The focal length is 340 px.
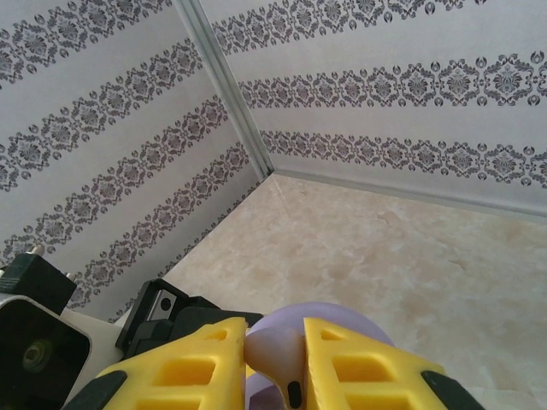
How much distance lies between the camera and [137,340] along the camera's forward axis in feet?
0.446

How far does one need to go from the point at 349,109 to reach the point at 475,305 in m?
0.393

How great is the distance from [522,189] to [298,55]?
1.450ft

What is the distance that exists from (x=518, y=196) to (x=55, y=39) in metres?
0.812

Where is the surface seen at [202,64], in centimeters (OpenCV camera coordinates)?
(-16.5, -33.2, 77.1)

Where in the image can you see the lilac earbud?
(272, 354)

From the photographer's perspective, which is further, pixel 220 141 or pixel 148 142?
pixel 220 141

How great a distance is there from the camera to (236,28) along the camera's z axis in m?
0.692

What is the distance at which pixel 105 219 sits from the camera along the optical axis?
69.4cm

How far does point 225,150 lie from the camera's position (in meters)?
0.864

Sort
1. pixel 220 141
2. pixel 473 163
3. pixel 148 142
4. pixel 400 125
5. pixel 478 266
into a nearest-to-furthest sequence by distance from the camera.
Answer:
pixel 478 266 → pixel 473 163 → pixel 400 125 → pixel 148 142 → pixel 220 141

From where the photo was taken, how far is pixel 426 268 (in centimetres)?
50.5

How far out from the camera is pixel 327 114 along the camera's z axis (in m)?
0.684

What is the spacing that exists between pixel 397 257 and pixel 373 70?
1.015 feet

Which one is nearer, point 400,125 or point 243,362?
point 243,362

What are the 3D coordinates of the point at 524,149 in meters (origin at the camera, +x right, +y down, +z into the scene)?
(0.359, -0.084, 0.477)

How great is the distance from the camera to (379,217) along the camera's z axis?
62.6cm

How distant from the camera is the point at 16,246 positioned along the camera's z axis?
1.954 feet
